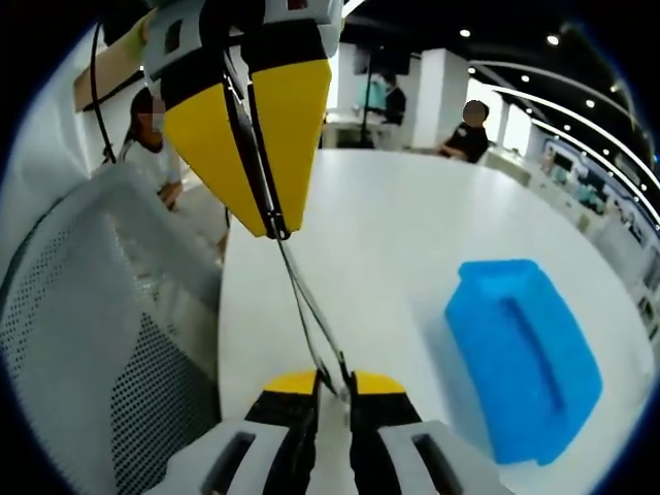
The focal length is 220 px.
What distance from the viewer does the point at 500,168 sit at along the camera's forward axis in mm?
2180

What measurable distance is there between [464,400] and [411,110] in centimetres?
484.6

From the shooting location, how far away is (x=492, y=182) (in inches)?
23.73

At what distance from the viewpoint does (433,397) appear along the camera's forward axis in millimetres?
126

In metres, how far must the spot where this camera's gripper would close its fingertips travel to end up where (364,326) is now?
0.055

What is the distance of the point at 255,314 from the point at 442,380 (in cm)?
16.4

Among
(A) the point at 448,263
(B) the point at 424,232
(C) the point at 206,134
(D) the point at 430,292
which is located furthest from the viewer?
(B) the point at 424,232

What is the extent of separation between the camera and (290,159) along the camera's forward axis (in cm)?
5.3

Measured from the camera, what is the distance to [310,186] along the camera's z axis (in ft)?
1.284

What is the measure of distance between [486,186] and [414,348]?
0.648 metres

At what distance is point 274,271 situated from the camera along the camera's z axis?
0.217 metres

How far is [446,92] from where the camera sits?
8.162 ft

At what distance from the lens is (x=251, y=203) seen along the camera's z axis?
0.191 ft

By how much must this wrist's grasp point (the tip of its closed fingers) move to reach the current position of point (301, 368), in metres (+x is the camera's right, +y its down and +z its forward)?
(-0.027, 0.013, 0.019)

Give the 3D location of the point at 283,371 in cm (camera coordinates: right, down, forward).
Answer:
(-3.6, 7.7, 14.1)

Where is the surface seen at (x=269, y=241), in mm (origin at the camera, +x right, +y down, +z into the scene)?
(-76, -27, 254)

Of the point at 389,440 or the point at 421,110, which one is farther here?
the point at 421,110

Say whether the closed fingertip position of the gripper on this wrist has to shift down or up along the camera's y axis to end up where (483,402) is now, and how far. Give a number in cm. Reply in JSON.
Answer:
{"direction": "down", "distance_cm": 4.3}

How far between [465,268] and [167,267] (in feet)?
0.833

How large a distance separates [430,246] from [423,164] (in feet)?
1.550

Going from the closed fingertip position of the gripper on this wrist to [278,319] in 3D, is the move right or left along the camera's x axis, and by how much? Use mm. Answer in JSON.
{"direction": "left", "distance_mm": 49}

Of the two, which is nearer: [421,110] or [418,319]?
[418,319]

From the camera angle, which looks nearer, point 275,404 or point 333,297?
point 275,404

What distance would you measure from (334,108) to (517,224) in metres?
4.143

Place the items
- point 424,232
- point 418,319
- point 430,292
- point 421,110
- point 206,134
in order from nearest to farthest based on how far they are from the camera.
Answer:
point 206,134
point 418,319
point 430,292
point 424,232
point 421,110

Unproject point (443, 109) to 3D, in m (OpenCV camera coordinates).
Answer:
(1.919, -2.675, 2.726)

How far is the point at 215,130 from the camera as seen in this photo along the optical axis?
48 millimetres
